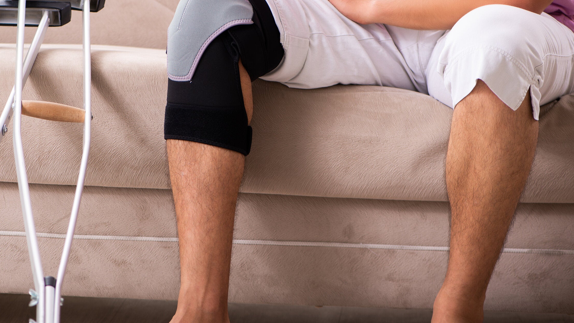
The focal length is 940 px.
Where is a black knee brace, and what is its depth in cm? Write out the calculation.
Position in the image: (221, 81)
Opposite edges: (192, 140), (265, 0)
Size in the image = √((265 - 192)² + (140 - 0)²) = 158 px
Actual size ≈ 22.6 cm
Depth = focal length × actual size / size in the image = 940 × 22.6 / 158 = 134.5 cm
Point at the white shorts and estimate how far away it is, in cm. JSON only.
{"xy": [424, 52], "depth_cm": 150.2}
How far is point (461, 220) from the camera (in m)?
1.34
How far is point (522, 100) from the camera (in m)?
1.29
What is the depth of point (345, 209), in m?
1.50
